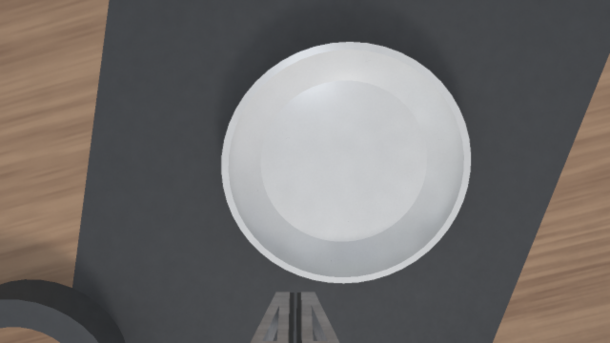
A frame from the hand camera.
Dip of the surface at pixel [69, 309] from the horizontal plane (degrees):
90 deg
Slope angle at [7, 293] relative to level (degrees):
90 deg
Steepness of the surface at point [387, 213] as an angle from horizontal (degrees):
0 deg
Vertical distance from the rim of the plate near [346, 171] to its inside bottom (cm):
1.4 cm
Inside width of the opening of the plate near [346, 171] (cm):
13.3 cm
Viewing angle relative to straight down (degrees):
16 deg
